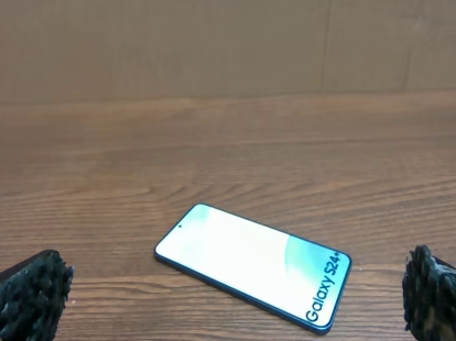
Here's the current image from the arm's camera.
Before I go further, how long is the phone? 15.1 cm or so.
